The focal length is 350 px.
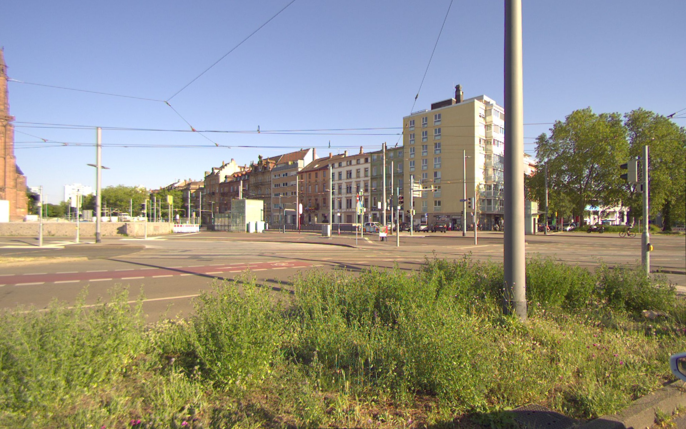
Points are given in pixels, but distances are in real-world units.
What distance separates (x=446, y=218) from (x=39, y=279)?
6426 centimetres

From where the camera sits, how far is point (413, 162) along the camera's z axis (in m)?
72.1

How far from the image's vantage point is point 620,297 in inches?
238

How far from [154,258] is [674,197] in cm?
7571

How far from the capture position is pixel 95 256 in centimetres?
1448

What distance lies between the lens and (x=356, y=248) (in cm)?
1857

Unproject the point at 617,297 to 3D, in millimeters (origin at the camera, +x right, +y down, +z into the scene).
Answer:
(4557, 1296, 5887)

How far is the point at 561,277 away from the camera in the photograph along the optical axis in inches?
239

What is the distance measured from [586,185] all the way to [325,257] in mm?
72092

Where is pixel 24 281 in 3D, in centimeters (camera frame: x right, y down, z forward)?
(-740, 143, 810)

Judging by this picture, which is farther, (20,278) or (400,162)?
(400,162)

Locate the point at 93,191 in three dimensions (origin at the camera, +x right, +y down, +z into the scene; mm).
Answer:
(-16172, -1552, 22547)

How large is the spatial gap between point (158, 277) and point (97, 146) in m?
18.3

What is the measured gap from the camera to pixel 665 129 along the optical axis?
58.1 m

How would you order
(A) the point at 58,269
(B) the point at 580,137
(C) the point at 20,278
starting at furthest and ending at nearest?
(B) the point at 580,137 > (A) the point at 58,269 > (C) the point at 20,278

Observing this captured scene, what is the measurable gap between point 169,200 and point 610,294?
147 feet

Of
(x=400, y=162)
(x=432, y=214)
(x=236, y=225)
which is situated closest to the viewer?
(x=236, y=225)

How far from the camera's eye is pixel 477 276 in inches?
272

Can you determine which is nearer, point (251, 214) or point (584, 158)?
point (251, 214)

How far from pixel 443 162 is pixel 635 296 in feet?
210

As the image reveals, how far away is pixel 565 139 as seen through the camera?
198 ft

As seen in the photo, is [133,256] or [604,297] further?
[133,256]

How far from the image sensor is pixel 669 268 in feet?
36.5
